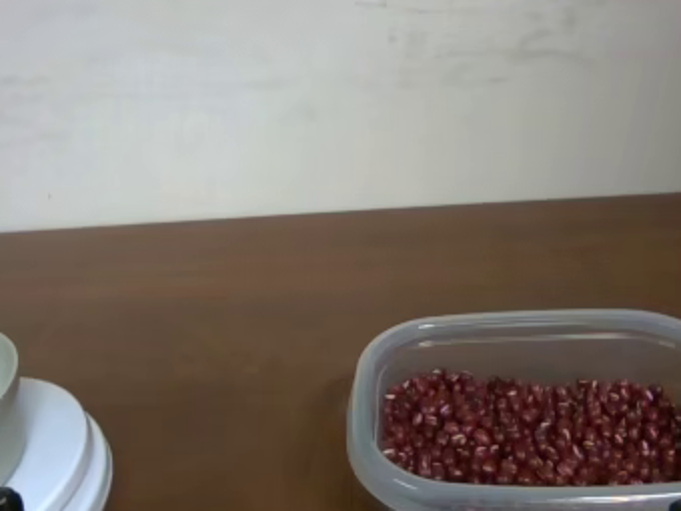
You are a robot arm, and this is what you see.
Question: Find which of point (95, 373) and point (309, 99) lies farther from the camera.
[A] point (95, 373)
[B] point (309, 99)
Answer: B

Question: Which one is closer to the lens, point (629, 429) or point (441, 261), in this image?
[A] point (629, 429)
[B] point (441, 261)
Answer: A

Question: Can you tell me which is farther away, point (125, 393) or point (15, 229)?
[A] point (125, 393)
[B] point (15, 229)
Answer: B

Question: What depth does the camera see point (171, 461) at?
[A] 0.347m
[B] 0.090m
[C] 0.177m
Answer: A

